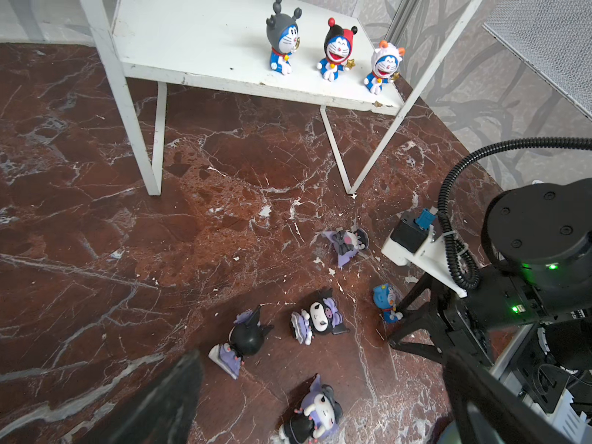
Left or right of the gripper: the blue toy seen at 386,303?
Right, judging by the image.
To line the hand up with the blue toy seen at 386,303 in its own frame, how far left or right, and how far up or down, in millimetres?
The gripper should go 90 mm right and 161 mm down.
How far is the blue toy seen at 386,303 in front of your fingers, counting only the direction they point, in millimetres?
That'd be 195 mm.
